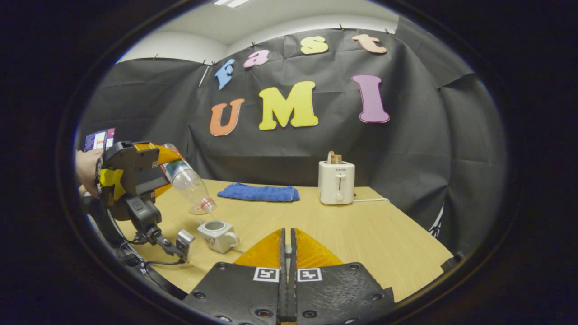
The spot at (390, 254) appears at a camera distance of 17 centimeters.
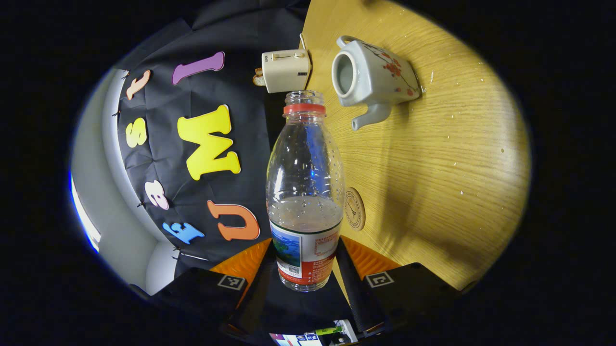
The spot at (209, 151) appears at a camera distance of 58 centimeters.
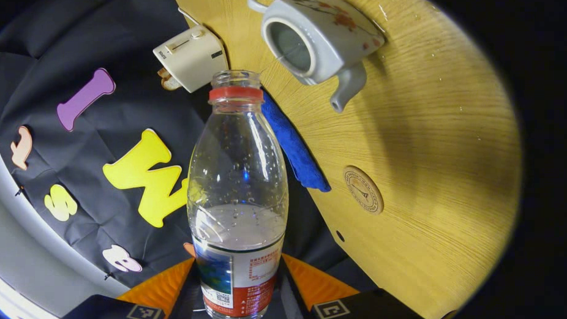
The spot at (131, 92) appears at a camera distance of 50 centimeters.
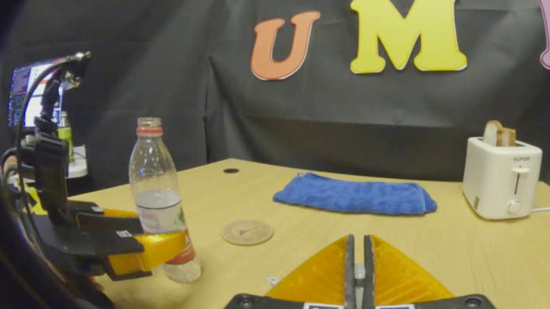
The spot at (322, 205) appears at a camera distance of 51 centimeters.
